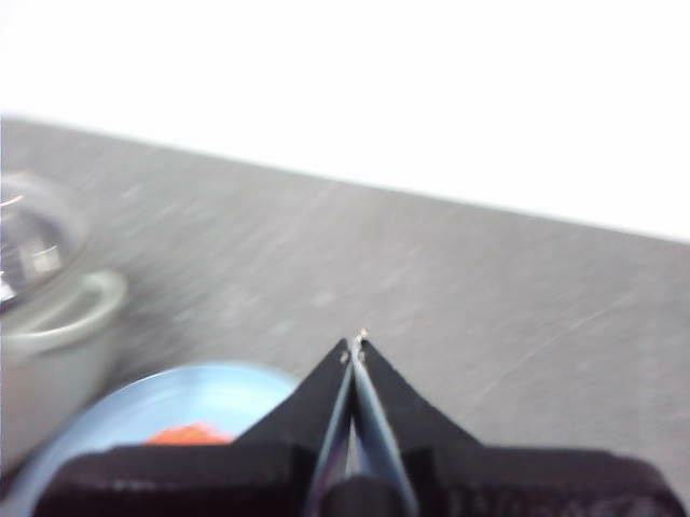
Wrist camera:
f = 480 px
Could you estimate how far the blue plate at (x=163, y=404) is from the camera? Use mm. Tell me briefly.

The camera sees the blue plate at (x=163, y=404) at a depth of 379mm.

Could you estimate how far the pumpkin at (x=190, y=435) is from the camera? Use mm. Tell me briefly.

The camera sees the pumpkin at (x=190, y=435) at a depth of 300mm.

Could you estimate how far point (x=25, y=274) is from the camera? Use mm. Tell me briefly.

The camera sees point (x=25, y=274) at a depth of 415mm.

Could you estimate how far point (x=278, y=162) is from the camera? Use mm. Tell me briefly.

The camera sees point (x=278, y=162) at a depth of 823mm.

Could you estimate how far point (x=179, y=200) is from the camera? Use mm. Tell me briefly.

The camera sees point (x=179, y=200) at a depth of 677mm.

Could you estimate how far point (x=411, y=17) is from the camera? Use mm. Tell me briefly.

The camera sees point (x=411, y=17) at a depth of 672mm.

